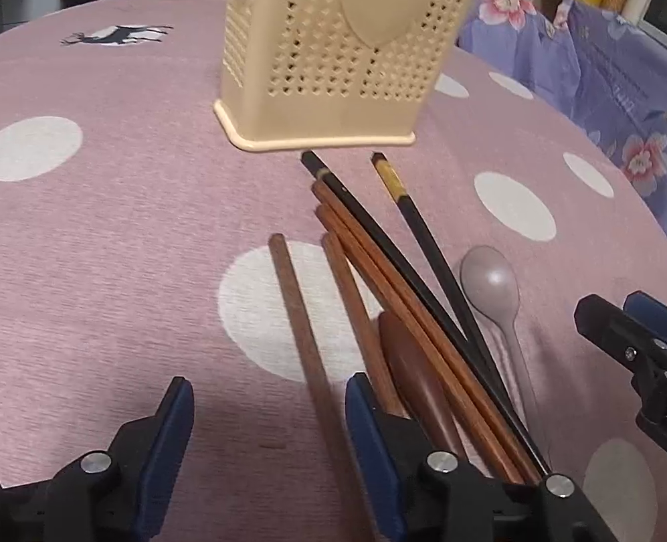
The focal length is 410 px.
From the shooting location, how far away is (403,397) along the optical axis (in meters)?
0.146

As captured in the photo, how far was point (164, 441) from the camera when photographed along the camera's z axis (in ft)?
0.264

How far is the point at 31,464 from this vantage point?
9.4 cm

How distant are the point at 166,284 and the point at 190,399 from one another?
64mm

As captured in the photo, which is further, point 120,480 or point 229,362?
point 229,362

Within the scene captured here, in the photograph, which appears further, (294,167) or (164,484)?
(294,167)

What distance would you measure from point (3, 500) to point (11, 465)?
2.18 inches

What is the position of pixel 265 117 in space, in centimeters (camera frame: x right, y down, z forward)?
(-3.6, -8.5, 21.4)

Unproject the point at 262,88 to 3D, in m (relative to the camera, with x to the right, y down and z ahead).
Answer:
(-0.035, -0.096, 0.199)

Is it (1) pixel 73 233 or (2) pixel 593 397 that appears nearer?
(1) pixel 73 233

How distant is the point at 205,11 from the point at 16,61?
0.766 feet

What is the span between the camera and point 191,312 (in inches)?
5.87

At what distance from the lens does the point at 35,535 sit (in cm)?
5.3

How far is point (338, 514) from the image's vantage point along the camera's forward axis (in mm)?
116

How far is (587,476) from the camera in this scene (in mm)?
147

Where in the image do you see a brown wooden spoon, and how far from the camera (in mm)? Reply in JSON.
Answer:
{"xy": [417, 367], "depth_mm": 147}

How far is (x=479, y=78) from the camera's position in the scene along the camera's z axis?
466 millimetres

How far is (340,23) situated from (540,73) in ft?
2.560
